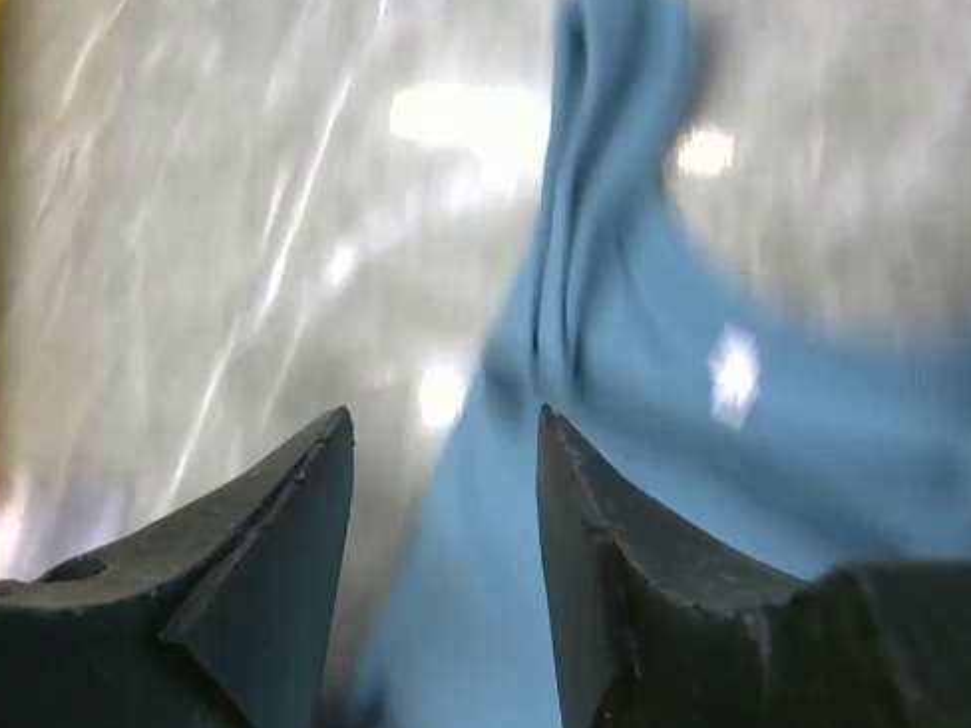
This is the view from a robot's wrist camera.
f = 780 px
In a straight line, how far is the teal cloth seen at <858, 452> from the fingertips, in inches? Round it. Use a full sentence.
Right now, the teal cloth seen at <858, 452> is 7 in from the gripper tips.
